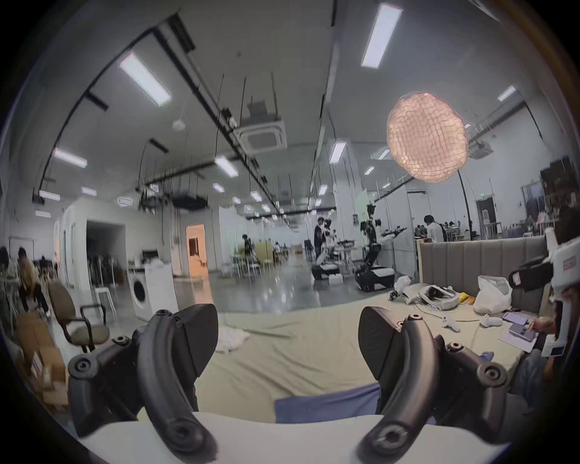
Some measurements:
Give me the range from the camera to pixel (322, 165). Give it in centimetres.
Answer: 717.8 cm
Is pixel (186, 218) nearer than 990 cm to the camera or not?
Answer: yes
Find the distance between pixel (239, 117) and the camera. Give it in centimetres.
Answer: 461.1 cm
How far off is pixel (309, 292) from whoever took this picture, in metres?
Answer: 3.247 m
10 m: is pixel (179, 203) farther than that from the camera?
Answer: no
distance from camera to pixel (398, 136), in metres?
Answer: 1.264 m
